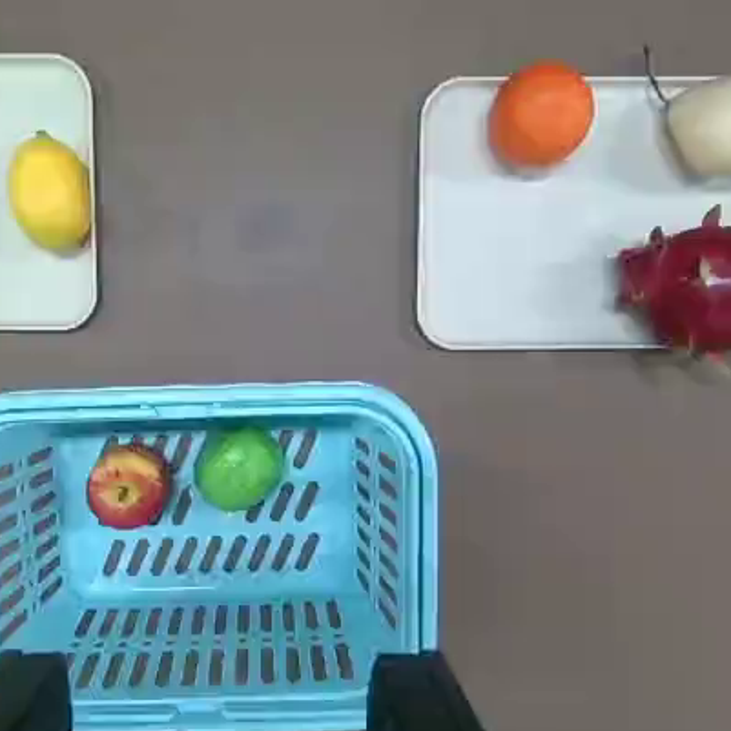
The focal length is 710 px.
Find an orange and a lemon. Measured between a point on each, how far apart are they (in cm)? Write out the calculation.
Orange: at (542, 110), depth ≈ 51.3 cm
Lemon: at (48, 172), depth ≈ 52.9 cm
Offset across the image ≈ 36.9 cm
Depth offset = 52.9 − 51.3 = 1.6 cm
Straight-line distance = √(offset across the image² + depth offset²) = √(36.9² + 1.6²) = 36.9 cm
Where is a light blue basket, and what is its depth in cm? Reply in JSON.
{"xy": [210, 620], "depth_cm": 59.8}
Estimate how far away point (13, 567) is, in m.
0.534
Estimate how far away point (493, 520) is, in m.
0.636
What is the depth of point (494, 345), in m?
0.609
